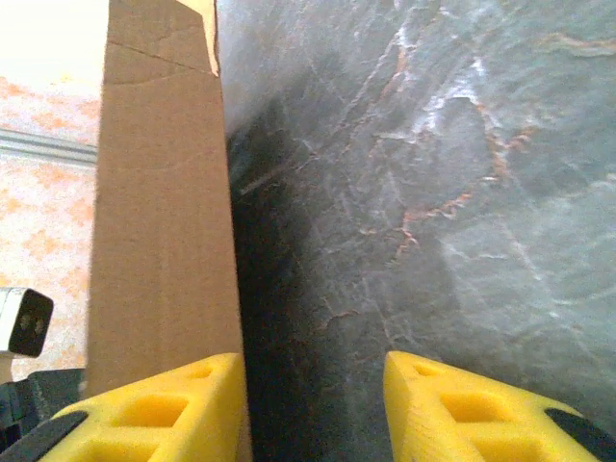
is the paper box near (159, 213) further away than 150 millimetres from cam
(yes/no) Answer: No.
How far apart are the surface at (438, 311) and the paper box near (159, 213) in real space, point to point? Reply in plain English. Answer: 83 millimetres
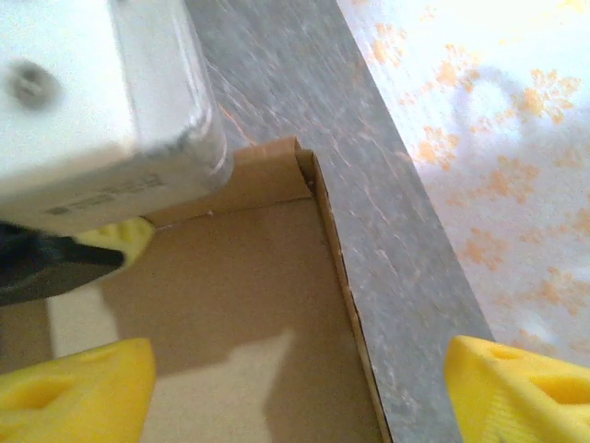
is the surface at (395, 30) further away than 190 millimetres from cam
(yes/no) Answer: Yes.
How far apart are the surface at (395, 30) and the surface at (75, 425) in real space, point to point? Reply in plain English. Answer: 490 millimetres
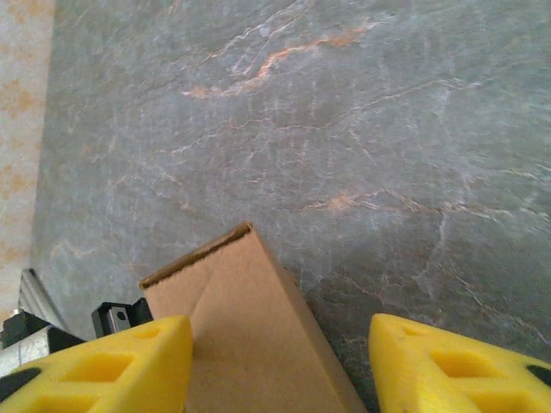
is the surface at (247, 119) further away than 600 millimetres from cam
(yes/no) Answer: No.
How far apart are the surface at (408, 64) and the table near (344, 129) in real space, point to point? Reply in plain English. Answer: 49 millimetres
